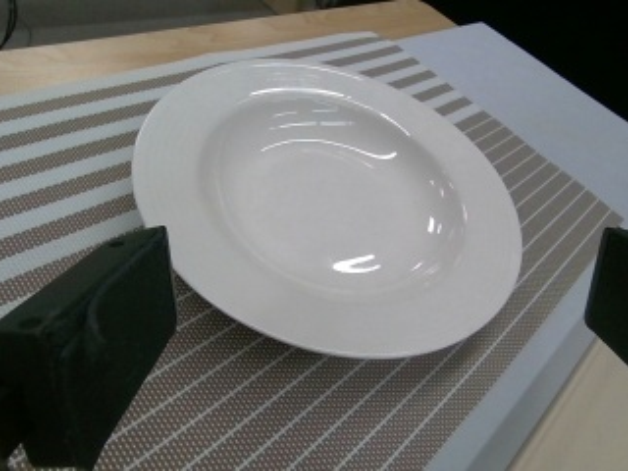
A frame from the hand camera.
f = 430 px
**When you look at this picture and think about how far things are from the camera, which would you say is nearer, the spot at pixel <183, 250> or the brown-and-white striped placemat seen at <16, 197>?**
The spot at pixel <183, 250>

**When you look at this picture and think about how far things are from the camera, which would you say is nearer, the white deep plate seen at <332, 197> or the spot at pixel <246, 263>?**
The spot at pixel <246, 263>

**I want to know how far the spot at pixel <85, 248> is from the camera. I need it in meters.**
0.209 m

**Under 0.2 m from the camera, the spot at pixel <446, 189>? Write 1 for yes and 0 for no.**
0

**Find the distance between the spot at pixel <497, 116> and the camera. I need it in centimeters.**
39.0 cm

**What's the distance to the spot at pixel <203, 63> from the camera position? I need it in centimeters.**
32.7 cm

